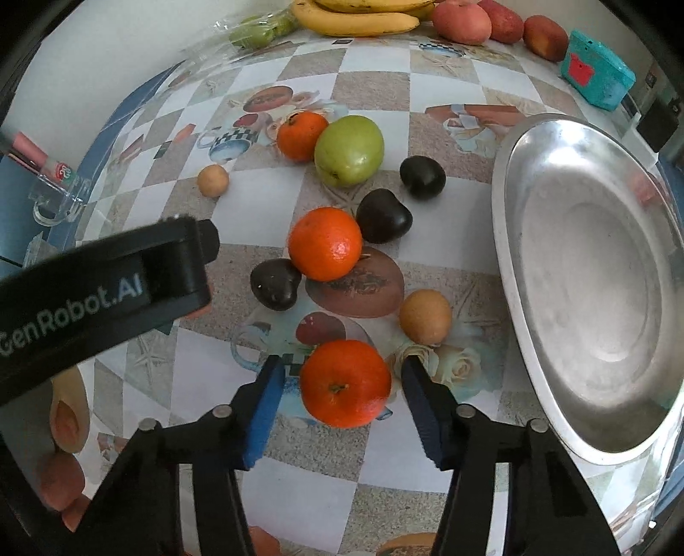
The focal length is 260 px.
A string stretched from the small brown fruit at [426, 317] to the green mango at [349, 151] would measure 3.6 inches.
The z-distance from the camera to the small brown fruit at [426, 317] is 4.3 inches.
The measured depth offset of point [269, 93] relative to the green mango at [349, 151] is 2.8 inches.
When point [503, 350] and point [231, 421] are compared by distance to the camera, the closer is point [231, 421].
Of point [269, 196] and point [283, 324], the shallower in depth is point [283, 324].
